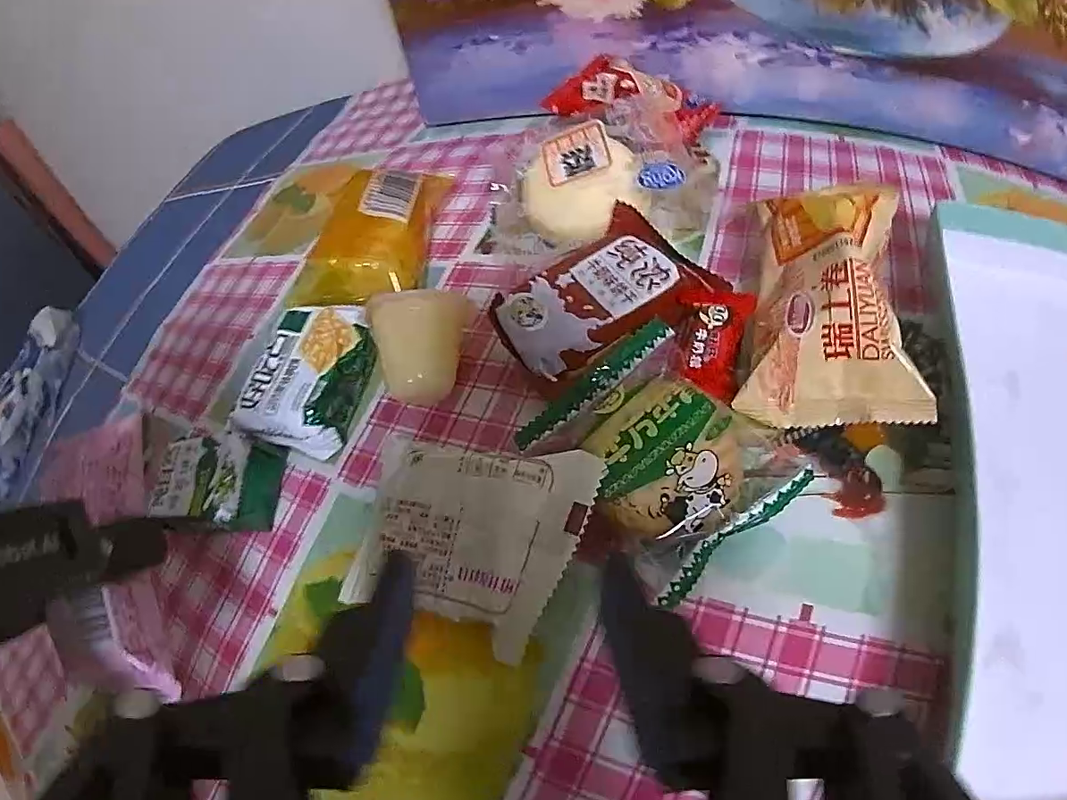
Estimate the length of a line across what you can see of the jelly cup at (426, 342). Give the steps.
True span ≈ 4.5 cm
Opposite edges: (418, 290), (436, 403)
Span in pixels = √((436 − 418)² + (403 − 290)²) = 114 px
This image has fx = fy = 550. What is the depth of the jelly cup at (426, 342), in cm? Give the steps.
Distance = focal length × true span ÷ span in pixels = 550 × 4.5 ÷ 114 = 21.7 cm
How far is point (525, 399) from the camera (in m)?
0.211
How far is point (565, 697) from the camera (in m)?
0.148
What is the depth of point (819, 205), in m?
0.160
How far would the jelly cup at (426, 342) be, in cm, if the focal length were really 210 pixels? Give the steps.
Distance = focal length × true span ÷ span in pixels = 210 × 4.5 ÷ 114 = 8.3 cm
